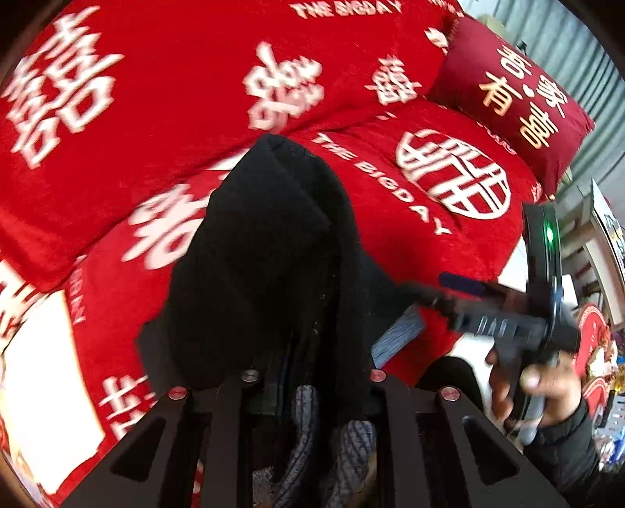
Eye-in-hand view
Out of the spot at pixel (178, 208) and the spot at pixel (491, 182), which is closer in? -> The spot at pixel (178, 208).
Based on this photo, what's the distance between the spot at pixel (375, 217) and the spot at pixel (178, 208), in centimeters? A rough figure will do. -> Approx. 33 centimeters.
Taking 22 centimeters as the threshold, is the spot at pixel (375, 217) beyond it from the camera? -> Yes.
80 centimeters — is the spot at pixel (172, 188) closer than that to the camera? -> Yes.
